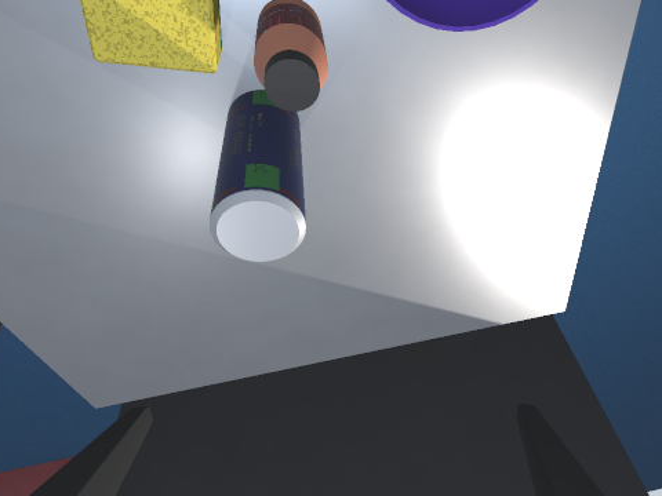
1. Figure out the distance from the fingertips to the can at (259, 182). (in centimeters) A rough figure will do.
Around 17cm to the can at (259, 182).
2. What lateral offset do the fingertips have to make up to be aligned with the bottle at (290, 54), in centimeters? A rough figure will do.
4cm to the left, approximately.
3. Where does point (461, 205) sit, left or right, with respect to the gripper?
Right, judging by the image.
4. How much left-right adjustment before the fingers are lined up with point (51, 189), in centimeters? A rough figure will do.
Something like 25cm to the left.
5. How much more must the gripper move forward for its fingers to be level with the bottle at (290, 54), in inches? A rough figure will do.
It's 7in.
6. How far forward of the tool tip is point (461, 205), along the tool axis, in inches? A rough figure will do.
I'd say 13in.
